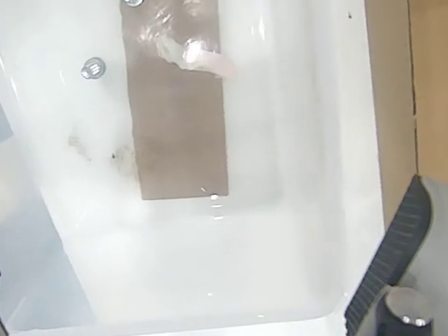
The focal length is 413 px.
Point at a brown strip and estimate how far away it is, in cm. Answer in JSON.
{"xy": [172, 3], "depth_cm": 24.5}
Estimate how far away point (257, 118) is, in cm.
27.0
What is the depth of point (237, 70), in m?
0.258
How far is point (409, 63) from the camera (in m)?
0.195
